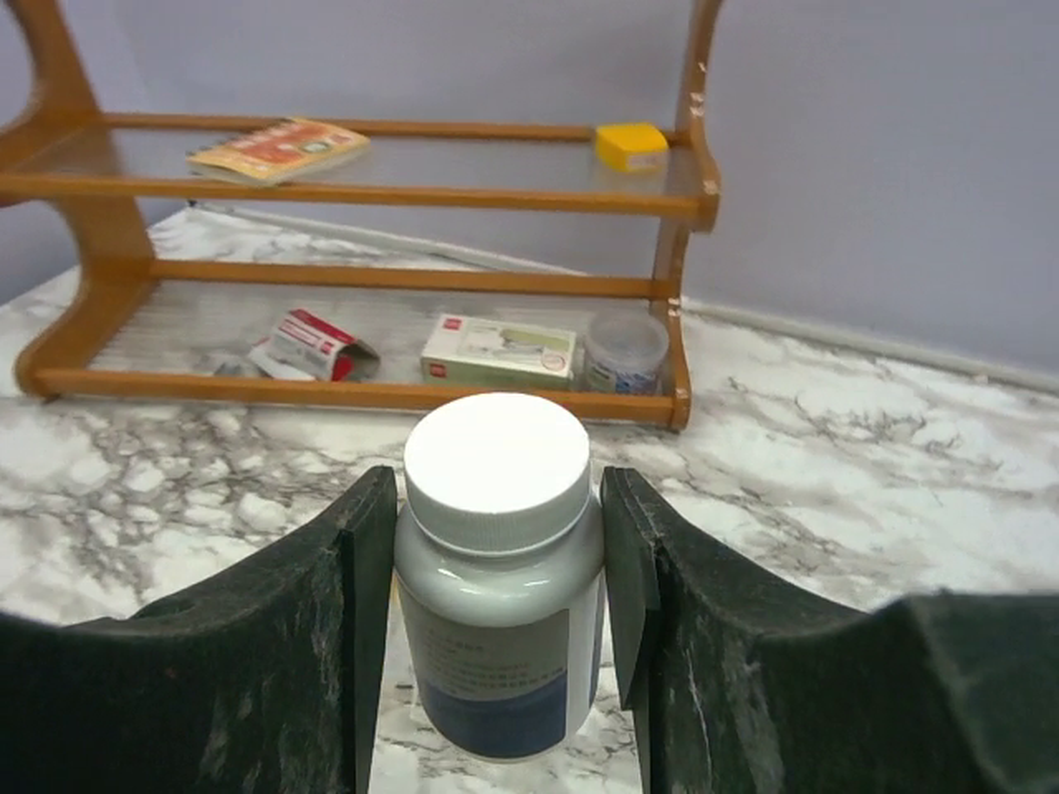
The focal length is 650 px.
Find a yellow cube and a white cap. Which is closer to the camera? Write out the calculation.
Yellow cube: at (631, 148), depth: about 44.2 cm
White cap: at (498, 470), depth: about 12.9 cm
Comparison: 12.9 < 44.2
Closer to the camera: white cap
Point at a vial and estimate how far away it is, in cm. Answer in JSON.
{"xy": [498, 553], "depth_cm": 12.4}
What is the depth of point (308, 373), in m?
0.493
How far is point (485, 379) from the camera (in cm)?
48.2
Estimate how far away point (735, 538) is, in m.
0.406
